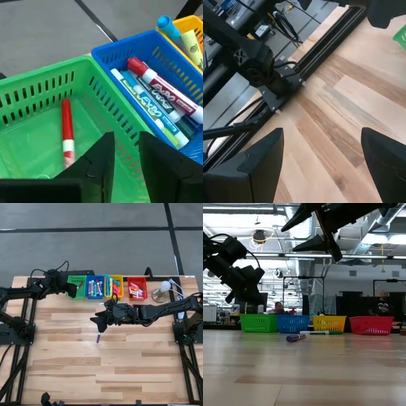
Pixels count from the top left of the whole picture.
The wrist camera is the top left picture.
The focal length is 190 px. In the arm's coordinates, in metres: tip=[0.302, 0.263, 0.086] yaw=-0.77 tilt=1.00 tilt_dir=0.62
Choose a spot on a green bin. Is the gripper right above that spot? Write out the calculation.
Green bin: at (33, 112)
Spot straight below the gripper: (95, 183)
Offset right in the image ~ -0.070 m
Offset up in the image ~ 0.060 m
Image right, in the arm's axes = (cos(yaw), sin(yaw)) = (cos(-0.77), sin(-0.77)) = (0.718, -0.696)
Image up, in the arm's axes = (-sin(yaw), cos(yaw)) = (0.696, 0.718)
Move = offset right * image right + offset up * image up = -0.070 * (0.718, -0.696) + 0.060 * (0.696, 0.718) = (-0.009, 0.092) m
Target = tip + move = (0.302, 0.263) + (-0.009, 0.092) = (0.293, 0.355) m
Length of the move = sqrt((-0.009)**2 + 0.092**2) = 0.092 m
Lined up (within 0.02 m)? 0.092 >= 0.02, so no
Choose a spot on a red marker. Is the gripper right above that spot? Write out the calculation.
Red marker: at (67, 133)
Spot straight below the gripper: (95, 183)
Offset right in the image ~ -0.033 m
Offset up in the image ~ 0.042 m
Image right, in the arm's axes = (cos(yaw), sin(yaw)) = (cos(-0.77), sin(-0.77)) = (0.718, -0.696)
Image up, in the arm's axes = (-sin(yaw), cos(yaw)) = (0.696, 0.718)
Move = offset right * image right + offset up * image up = -0.033 * (0.718, -0.696) + 0.042 * (0.696, 0.718) = (0.006, 0.053) m
Target = tip + move = (0.302, 0.263) + (0.006, 0.053) = (0.308, 0.316) m
Length of the move = sqrt(0.006**2 + 0.053**2) = 0.053 m
Lined up (within 0.02 m)? 0.053 >= 0.02, so no
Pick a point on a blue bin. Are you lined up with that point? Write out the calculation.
Blue bin: at (195, 78)
Spot straight below the gripper: (95, 183)
Offset right in the image ~ 0.111 m
Offset up in the image ~ 0.122 m
Image right, in the arm's axes = (cos(yaw), sin(yaw)) = (cos(-0.77), sin(-0.77)) = (0.718, -0.696)
Image up, in the arm's axes = (-sin(yaw), cos(yaw)) = (0.696, 0.718)
Move = offset right * image right + offset up * image up = 0.111 * (0.718, -0.696) + 0.122 * (0.696, 0.718) = (0.165, 0.010) m
Target = tip + move = (0.302, 0.263) + (0.165, 0.010) = (0.467, 0.273) m
Length of the move = sqrt(0.165**2 + 0.010**2) = 0.165 m
Lined up (within 0.02 m)? 0.165 >= 0.02, so no
